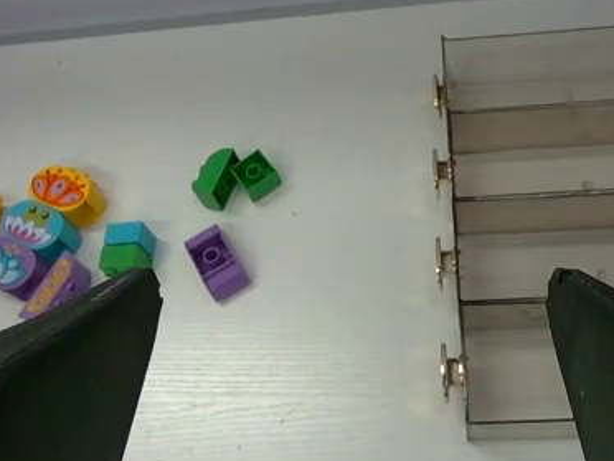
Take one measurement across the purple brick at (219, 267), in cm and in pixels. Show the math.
Real size ≈ 5.6 cm
Endpoints: (200, 234), (234, 293)
Apparent size = sqrt((234 - 200)^2 + (293 - 234)^2) = 68 px
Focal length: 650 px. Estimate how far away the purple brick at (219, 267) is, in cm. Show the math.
Distance from the camera = focal length * real size / apparent size = 650 * 5.6 / 68 = 53.5 cm
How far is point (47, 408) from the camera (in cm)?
9.8
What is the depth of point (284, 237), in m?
0.549
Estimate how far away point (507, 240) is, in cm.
51.7
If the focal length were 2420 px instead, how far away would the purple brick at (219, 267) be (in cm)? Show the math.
Distance from the camera = focal length * real size / apparent size = 2420 * 5.6 / 68 = 199.3 cm
